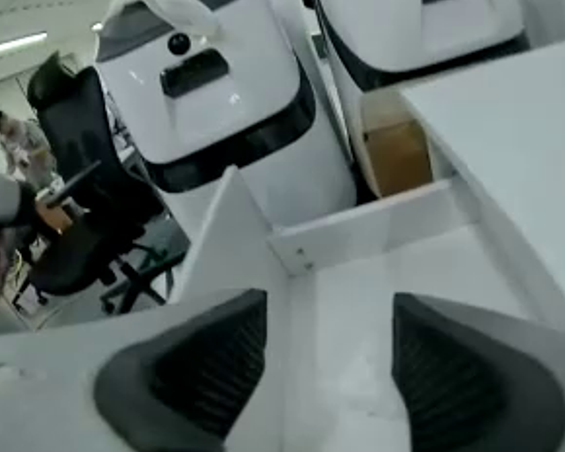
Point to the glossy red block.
Not found.
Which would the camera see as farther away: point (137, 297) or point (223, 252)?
point (137, 297)
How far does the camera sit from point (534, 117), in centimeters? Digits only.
16.7
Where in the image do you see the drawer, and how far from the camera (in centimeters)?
(369, 217), 37.5 cm
